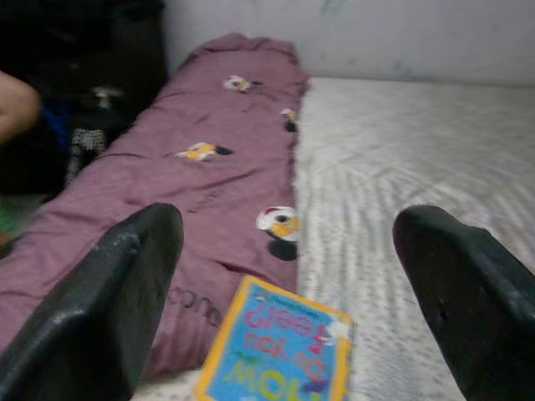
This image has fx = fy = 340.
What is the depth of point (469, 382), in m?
0.07
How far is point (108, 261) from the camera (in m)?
0.07
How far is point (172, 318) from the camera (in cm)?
39.6
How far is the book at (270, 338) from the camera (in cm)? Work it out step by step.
True size: about 17.5 cm
Edges: (216, 338), (350, 338)
Size in pixels = 350 - 216 = 134 px
Depth = focal length * true size / size in pixels = 340 * 17.5 / 134 = 44.4 cm
